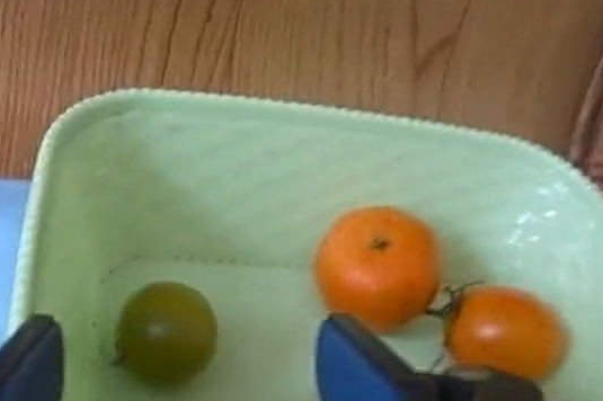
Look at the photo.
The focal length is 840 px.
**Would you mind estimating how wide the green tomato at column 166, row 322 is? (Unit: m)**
0.027 m.

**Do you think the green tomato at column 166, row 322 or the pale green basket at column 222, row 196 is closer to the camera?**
The green tomato.

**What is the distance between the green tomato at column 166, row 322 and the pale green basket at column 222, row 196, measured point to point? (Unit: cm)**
4.8 cm.

